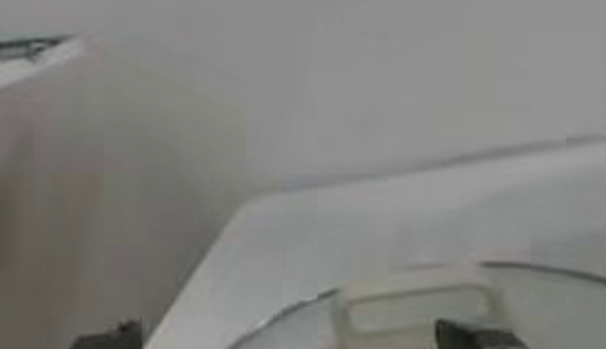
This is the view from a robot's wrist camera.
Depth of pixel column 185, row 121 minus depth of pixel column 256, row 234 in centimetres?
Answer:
Pixel column 185, row 121 sits 12.3 centimeters further back.
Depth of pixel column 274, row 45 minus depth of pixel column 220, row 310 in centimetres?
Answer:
Pixel column 274, row 45 sits 20.5 centimeters further back.
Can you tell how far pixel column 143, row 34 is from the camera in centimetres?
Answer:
77.4 centimeters from the camera.
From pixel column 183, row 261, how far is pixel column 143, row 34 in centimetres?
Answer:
Best guess: 26.5 centimeters.
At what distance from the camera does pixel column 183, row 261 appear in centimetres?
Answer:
It's about 85.1 centimeters away.
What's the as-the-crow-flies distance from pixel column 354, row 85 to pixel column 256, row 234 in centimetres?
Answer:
Just about 18.9 centimeters.
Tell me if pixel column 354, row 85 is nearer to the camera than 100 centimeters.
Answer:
Yes
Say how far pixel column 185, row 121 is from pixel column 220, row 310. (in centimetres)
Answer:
It's about 30.6 centimeters.
